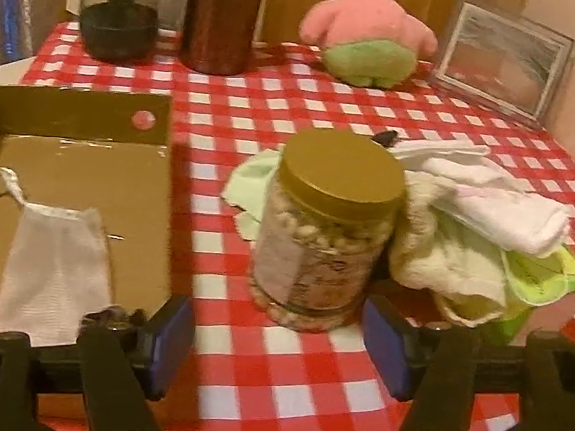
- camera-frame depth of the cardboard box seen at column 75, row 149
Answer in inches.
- Around 20.5 in
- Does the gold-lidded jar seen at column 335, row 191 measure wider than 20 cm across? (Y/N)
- N
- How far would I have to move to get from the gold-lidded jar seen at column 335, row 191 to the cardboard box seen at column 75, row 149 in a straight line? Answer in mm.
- Around 332 mm
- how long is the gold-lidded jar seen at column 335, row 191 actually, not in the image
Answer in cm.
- Around 16.5 cm
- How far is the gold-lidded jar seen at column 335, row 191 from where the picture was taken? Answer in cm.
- Around 32.9 cm
